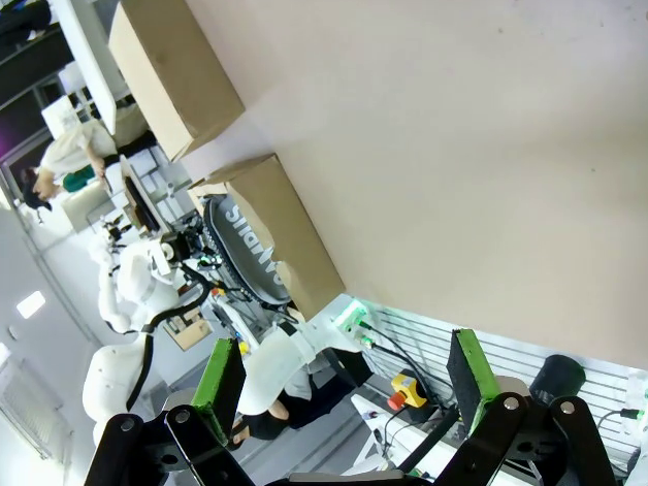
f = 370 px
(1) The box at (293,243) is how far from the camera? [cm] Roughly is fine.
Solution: 53
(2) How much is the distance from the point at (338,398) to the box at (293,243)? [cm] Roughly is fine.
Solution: 283
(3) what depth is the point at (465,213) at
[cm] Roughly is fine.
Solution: 30
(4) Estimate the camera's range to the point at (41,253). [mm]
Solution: 4738
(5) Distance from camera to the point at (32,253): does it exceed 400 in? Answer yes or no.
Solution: No
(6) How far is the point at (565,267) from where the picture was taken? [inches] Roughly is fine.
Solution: 10
